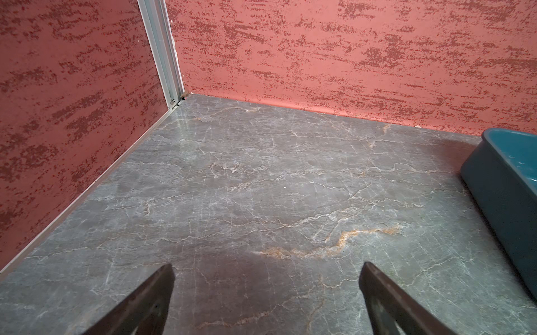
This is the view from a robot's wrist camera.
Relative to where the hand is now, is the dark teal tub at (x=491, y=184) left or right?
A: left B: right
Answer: B: right
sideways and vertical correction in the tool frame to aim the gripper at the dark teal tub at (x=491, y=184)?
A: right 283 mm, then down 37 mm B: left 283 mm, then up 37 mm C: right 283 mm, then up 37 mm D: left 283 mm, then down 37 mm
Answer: A: right 283 mm, then down 37 mm
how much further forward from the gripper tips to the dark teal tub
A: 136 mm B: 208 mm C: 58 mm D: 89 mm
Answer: A: 136 mm
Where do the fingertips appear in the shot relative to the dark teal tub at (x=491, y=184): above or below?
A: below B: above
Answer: A: below
